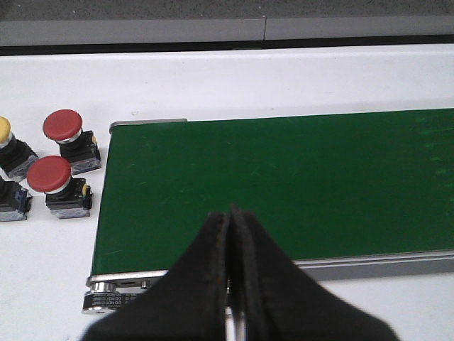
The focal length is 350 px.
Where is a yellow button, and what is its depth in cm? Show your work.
Location: (5, 127)
Opposite edges: (5, 118), (5, 140)
Apparent span = 140 - 118 = 22 px
True span: about 2.3 cm
Depth = focal length * true span / apparent span = 350 * 2.3 / 22 = 36.6 cm
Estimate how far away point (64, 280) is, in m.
0.337
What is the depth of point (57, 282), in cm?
33.6
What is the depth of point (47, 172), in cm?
31.8
